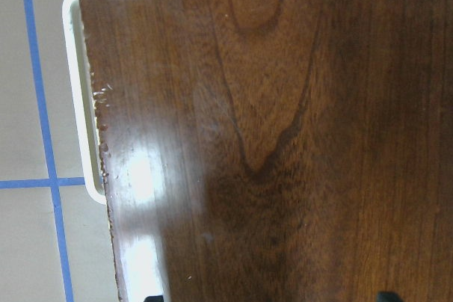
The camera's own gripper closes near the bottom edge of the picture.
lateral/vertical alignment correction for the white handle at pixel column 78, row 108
left 5.6 inches, up 3.9 inches
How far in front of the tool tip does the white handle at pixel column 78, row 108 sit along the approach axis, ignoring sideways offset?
roughly 5.0 inches
